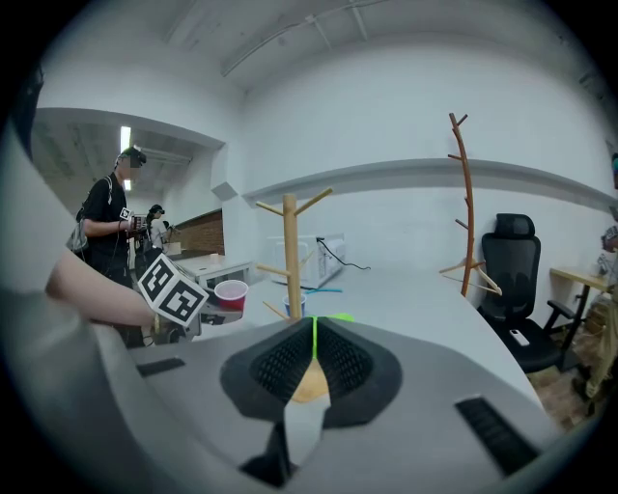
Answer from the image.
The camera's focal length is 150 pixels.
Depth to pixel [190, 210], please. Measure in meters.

2.43 m

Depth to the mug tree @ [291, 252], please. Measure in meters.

0.22 m

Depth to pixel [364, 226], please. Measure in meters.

1.08 m

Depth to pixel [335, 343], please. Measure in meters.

0.08 m

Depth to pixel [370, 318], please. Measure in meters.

0.41 m

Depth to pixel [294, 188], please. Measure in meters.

1.35 m

